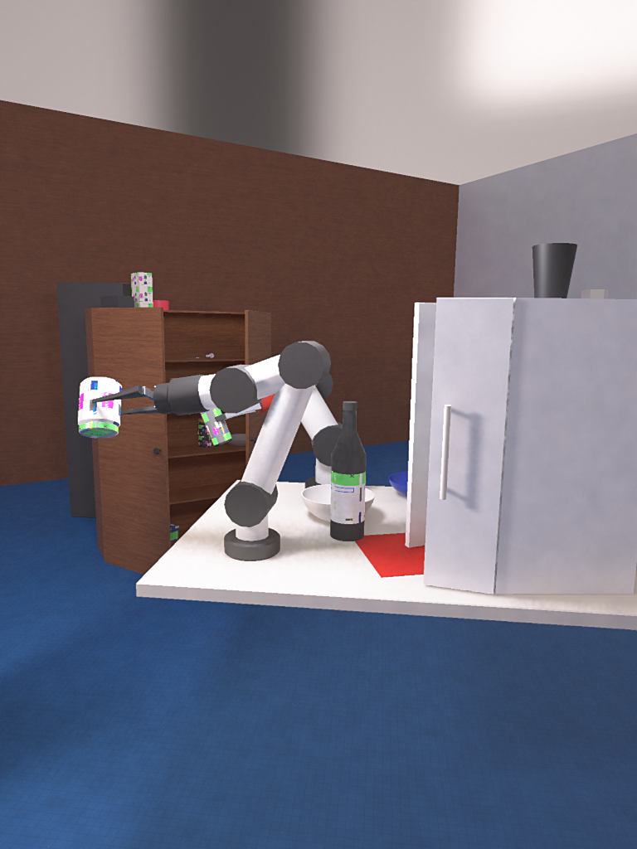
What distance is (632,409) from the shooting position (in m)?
0.954

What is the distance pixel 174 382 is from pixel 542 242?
4499 millimetres

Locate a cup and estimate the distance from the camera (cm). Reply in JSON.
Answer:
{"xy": [552, 269], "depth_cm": 105.5}

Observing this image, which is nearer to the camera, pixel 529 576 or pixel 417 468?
pixel 529 576

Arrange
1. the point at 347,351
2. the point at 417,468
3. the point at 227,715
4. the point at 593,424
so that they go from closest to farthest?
the point at 593,424 < the point at 417,468 < the point at 227,715 < the point at 347,351

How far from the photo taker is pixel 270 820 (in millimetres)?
1288

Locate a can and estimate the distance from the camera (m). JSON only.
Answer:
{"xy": [216, 427], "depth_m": 1.530}

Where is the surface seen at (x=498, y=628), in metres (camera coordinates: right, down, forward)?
(0.675, 0.765, 2.129)

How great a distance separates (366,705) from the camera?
1.687 m

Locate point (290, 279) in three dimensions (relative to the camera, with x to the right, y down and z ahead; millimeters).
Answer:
(-234, -1220, 4801)

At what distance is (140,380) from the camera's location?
2.390 m

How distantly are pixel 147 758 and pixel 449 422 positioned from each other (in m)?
1.209

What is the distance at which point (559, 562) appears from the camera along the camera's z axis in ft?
3.266

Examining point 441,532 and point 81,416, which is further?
point 81,416

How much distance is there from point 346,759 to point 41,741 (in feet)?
2.667

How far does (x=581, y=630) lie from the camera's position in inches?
83.68

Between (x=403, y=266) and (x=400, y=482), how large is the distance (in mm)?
4113

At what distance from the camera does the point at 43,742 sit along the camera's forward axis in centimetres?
151.9

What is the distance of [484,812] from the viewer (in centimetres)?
131.8
